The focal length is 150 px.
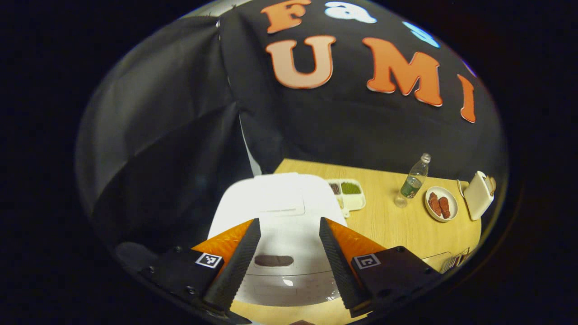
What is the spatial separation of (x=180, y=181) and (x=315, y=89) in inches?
29.86

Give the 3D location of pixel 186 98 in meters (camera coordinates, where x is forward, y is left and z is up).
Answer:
(0.453, 0.461, 0.337)

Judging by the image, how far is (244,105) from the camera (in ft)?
2.44

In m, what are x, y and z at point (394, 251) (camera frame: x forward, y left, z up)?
(0.059, -0.069, -0.066)

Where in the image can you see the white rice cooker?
[280,225]

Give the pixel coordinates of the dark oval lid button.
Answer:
(273, 260)

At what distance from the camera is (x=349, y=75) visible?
412mm

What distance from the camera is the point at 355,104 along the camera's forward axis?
476mm

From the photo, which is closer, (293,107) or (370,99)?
(370,99)

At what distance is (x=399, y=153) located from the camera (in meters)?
0.50

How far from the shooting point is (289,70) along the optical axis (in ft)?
1.67

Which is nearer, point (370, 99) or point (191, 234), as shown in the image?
point (370, 99)

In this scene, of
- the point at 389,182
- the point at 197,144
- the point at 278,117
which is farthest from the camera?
the point at 278,117

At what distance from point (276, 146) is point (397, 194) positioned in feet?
2.39

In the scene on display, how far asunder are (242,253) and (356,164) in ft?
2.18

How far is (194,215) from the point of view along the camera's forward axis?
2.051 ft

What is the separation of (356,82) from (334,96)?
0.377 ft

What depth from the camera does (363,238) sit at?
0.10m

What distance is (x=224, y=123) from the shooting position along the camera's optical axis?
2.370 ft
